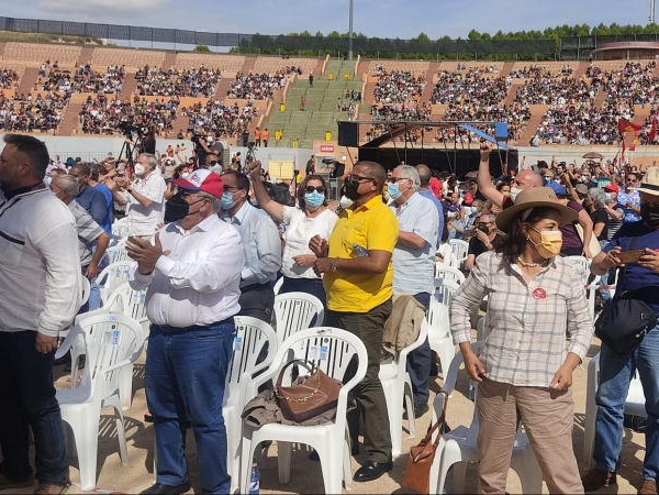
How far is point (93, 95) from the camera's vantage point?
133 ft

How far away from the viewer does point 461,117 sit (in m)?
41.4

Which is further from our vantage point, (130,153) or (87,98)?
(87,98)

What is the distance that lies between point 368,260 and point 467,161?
24055 millimetres

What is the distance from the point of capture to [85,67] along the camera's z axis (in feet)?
152

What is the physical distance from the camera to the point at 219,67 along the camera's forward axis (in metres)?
51.2

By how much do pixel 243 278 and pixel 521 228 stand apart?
2486 millimetres

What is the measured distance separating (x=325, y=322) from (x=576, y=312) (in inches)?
69.7

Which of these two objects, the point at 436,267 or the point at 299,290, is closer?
the point at 299,290

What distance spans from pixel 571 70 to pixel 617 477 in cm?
4753

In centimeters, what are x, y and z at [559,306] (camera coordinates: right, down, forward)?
(99, 25, 309)

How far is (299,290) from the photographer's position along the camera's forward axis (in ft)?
18.3

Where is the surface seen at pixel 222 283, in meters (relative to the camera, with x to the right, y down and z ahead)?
(-0.53, 0.18, 3.59)

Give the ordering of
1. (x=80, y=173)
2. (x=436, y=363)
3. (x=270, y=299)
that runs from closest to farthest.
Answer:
(x=270, y=299)
(x=436, y=363)
(x=80, y=173)

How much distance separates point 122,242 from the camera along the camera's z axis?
8420 mm

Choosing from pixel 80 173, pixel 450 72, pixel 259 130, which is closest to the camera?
pixel 80 173

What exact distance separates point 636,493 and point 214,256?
272 centimetres

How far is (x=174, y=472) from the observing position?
12.7 ft

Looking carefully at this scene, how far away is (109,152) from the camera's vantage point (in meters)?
31.4

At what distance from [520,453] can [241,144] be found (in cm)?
3270

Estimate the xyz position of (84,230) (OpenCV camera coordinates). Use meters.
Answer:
(-2.02, -0.14, 6.02)

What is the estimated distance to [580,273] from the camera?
3197mm

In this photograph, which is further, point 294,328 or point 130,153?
point 130,153
